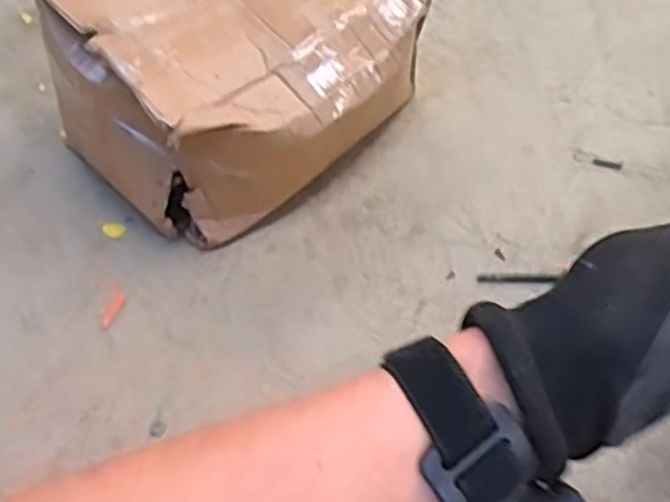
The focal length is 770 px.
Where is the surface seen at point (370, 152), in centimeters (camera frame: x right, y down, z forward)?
(5.1, -14.3, 110.7)

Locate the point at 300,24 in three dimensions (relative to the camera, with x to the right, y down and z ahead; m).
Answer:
(-0.044, -0.294, 0.992)

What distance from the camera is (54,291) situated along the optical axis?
0.972 m

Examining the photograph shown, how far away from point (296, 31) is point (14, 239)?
1.499 ft

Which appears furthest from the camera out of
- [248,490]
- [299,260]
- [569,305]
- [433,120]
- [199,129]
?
[433,120]

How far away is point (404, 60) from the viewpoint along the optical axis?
103.7cm

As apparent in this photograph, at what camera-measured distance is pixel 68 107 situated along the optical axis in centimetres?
102.5

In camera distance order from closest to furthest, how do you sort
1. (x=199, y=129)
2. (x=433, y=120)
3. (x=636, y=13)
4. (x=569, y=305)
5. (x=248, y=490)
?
(x=248, y=490)
(x=569, y=305)
(x=199, y=129)
(x=433, y=120)
(x=636, y=13)

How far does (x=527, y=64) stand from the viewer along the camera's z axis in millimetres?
1217

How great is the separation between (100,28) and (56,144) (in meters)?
0.293

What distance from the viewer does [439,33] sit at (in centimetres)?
126.4

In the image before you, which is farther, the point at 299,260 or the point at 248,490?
the point at 299,260

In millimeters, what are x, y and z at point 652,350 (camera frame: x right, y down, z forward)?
(104, 33, 250)

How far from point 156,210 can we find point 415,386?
0.752m

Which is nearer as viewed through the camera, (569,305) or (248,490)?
(248,490)

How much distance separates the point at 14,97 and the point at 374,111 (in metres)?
0.589

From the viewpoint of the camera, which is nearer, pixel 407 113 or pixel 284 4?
pixel 284 4

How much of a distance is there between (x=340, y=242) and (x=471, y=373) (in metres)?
0.768

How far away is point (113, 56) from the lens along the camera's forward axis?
88.3 cm

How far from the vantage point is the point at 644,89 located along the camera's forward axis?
119.8 cm

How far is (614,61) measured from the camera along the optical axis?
1.237 m

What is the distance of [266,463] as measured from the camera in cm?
23.8
